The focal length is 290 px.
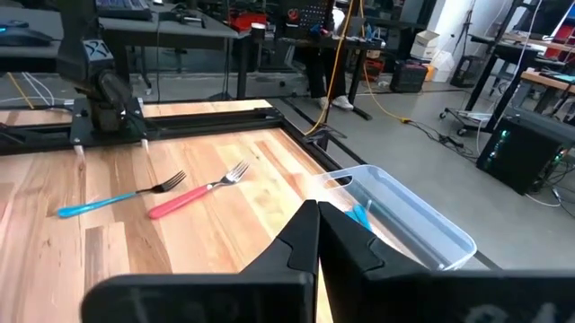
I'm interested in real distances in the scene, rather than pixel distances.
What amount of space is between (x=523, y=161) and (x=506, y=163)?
134 mm

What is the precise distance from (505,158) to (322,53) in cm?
196.2

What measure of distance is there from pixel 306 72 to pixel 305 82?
24.41 inches

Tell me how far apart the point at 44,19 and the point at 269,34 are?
1623mm

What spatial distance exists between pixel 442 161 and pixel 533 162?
0.669 meters

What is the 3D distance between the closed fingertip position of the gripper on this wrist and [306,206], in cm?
1.3

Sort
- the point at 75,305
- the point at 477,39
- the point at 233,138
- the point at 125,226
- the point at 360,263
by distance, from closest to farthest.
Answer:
1. the point at 360,263
2. the point at 75,305
3. the point at 125,226
4. the point at 233,138
5. the point at 477,39

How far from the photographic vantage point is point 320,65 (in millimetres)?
3165

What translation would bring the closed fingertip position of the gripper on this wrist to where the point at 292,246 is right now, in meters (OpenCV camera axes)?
(-0.011, 0.002, -0.041)

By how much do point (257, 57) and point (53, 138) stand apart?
3454 millimetres

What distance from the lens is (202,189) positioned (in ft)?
1.574

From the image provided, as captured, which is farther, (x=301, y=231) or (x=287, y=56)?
(x=287, y=56)

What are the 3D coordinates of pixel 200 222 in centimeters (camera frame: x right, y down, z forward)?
(-13.3, 8.9, 42.1)

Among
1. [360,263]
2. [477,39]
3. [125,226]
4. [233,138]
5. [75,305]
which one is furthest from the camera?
[477,39]

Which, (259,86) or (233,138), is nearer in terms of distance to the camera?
(233,138)

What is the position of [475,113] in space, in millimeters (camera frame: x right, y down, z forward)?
(2201, -577, 3474)

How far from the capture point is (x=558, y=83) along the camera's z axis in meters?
2.291

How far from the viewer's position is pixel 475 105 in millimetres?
3963

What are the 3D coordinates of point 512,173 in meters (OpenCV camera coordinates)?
(1.885, 0.105, 2.471)

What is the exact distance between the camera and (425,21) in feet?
17.218

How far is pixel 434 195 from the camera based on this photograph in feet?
7.308

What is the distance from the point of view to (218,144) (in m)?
0.616

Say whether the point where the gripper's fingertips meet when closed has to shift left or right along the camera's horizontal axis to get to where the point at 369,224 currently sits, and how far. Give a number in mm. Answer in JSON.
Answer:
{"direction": "right", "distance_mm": 112}

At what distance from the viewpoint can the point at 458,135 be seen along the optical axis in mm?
3315

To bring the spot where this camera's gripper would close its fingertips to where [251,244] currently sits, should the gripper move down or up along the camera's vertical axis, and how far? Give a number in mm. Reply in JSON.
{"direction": "down", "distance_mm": 96}

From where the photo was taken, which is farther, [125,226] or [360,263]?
[125,226]

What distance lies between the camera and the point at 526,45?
9.190 feet
